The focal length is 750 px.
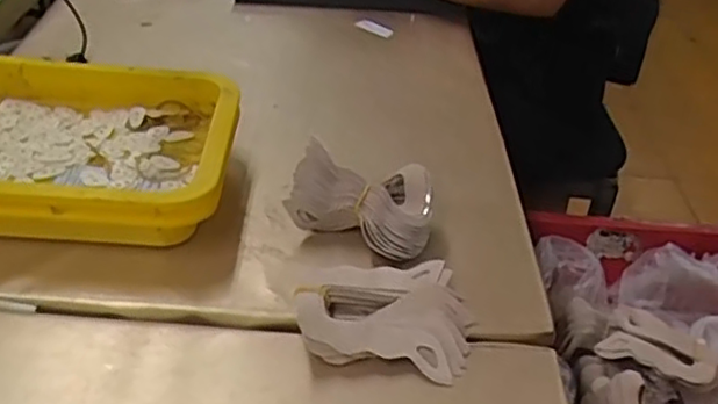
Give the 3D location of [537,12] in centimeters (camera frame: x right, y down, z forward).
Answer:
(23.4, -25.0, 99.1)

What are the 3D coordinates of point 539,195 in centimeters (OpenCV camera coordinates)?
(28.5, -1.0, 118.7)

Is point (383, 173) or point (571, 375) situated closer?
point (383, 173)

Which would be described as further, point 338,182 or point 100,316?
point 338,182

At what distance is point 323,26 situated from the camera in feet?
3.14

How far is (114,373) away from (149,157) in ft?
0.69

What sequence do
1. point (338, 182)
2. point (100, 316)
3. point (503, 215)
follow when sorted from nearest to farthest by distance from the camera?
1. point (100, 316)
2. point (338, 182)
3. point (503, 215)

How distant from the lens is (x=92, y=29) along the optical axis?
2.913 ft

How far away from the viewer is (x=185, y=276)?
1.854 ft

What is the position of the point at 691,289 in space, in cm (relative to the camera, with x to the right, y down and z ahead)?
(41.8, 11.0, 94.7)

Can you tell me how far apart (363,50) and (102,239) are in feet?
1.45

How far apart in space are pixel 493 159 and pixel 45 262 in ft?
1.33

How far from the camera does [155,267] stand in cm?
56.6

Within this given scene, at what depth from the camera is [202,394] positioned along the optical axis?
1.598 ft

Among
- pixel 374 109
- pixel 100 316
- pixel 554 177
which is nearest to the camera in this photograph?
pixel 100 316

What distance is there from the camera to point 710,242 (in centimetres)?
94.3

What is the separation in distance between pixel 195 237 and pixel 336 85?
0.945 feet

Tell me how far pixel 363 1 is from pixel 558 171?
39.5cm

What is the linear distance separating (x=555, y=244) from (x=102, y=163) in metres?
0.54

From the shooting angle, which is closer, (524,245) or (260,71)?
(524,245)

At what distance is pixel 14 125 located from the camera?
65.7 cm

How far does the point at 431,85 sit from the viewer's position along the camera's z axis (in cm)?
82.6

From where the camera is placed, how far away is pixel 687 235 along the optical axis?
3.067ft
